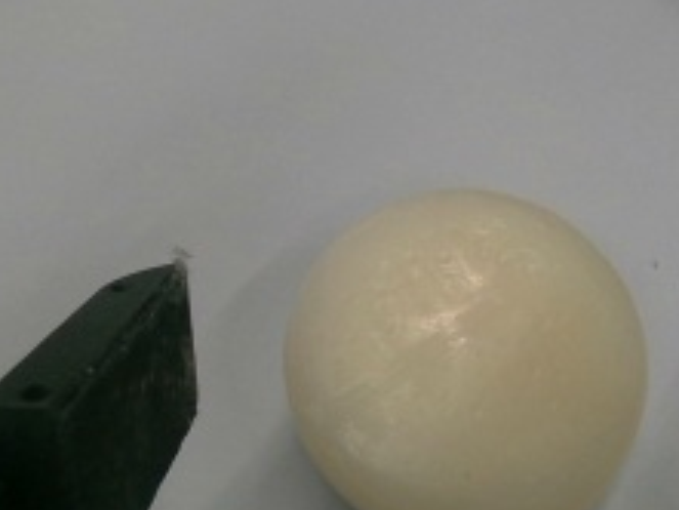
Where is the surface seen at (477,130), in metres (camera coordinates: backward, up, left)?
(-0.182, 0.034, -0.038)

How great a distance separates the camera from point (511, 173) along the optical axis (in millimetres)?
175

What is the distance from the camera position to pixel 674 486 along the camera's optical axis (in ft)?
0.443

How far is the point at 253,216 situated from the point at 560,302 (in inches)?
3.28

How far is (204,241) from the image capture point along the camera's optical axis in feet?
0.552

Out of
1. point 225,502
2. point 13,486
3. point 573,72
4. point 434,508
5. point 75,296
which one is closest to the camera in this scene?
point 13,486

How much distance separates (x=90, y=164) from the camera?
181mm

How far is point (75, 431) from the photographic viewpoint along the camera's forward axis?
0.223 ft

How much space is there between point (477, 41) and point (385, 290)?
0.108 metres

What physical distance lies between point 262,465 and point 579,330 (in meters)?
0.071

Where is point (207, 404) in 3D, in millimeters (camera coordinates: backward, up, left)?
(-148, -33, 29)

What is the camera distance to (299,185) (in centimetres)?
17.5

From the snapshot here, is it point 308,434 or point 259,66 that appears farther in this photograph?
point 259,66

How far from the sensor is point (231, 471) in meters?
0.141

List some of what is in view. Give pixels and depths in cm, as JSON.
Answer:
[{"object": "cream ball", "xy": [465, 364], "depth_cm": 11.4}]

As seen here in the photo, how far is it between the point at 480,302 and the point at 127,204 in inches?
3.92

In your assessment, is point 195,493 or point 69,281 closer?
point 195,493

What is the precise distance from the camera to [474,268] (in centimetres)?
12.1
